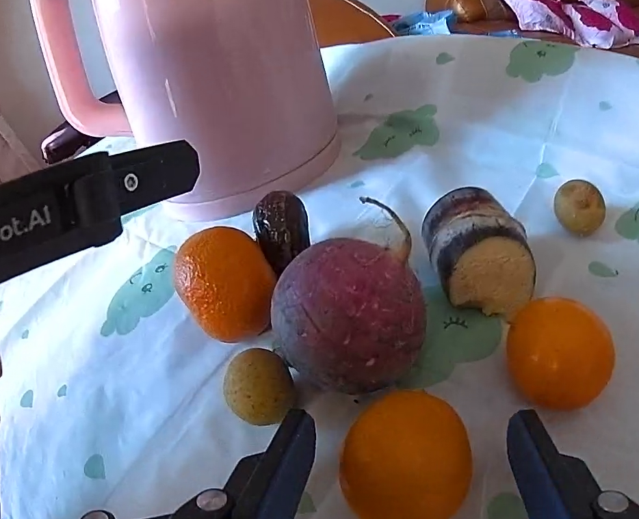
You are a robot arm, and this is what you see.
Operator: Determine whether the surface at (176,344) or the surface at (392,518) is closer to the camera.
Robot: the surface at (392,518)
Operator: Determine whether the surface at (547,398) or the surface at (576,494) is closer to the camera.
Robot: the surface at (576,494)
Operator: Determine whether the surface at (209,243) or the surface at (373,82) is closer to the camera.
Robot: the surface at (209,243)
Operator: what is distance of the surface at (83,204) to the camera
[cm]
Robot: 7.7 centimetres
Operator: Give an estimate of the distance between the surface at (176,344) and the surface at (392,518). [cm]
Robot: 12.9 centimetres
